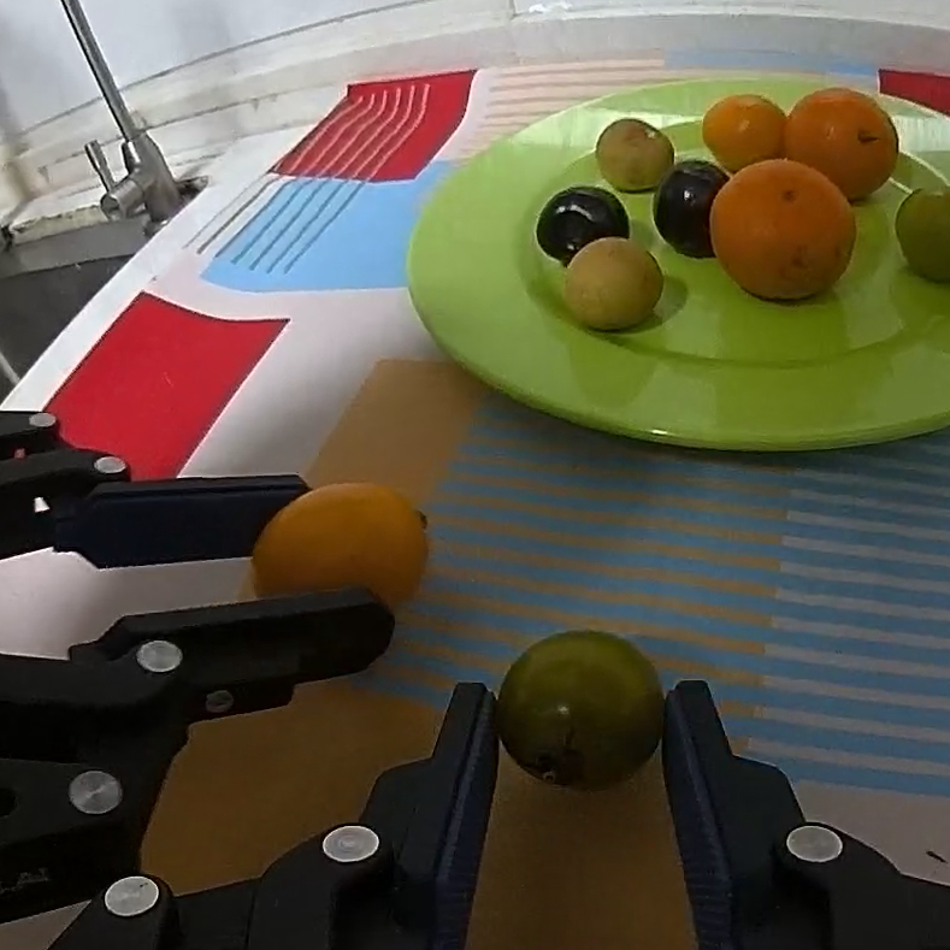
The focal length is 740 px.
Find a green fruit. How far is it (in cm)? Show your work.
Location: (580, 704)
Opposite edges: (575, 789), (583, 630)
Size in the image = sqrt((583 - 575)^2 + (789 - 630)^2) = 159 px
True size: about 2.5 cm
Depth = focal length * true size / size in the image = 740 * 2.5 / 159 = 11.6 cm
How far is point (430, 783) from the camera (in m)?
0.088
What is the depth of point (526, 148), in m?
0.263
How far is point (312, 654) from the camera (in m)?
0.123
